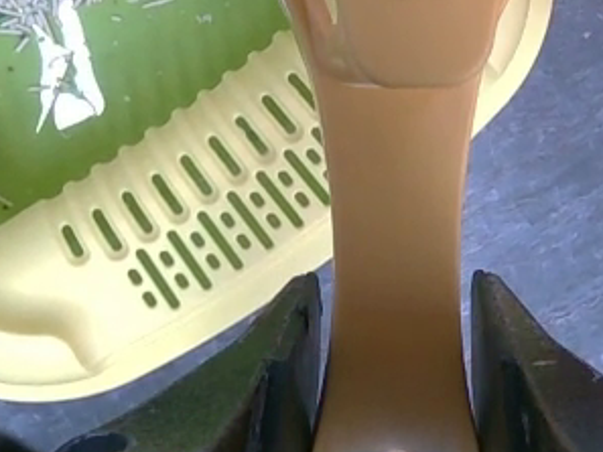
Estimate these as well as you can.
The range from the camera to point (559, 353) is 10.2 centimetres.
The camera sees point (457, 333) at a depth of 11.5 centimetres.
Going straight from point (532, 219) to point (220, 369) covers 33.8 centimetres.
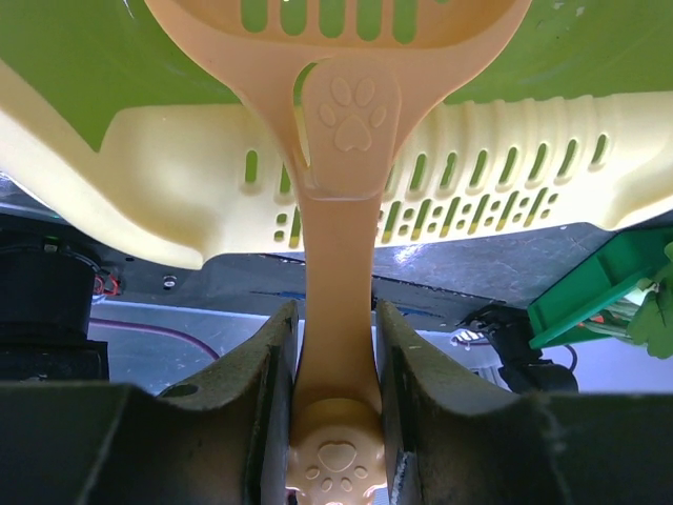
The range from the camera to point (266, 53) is 9.4 centimetres.
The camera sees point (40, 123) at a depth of 8.2 centimetres.
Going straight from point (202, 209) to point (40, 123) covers 5.9 centimetres.
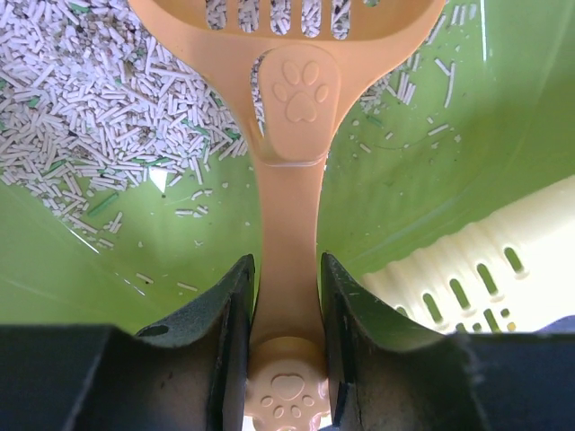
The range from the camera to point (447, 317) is 14.4 centimetres.
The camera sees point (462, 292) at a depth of 14.1 centimetres.
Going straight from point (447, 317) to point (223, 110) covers 13.2 centimetres.
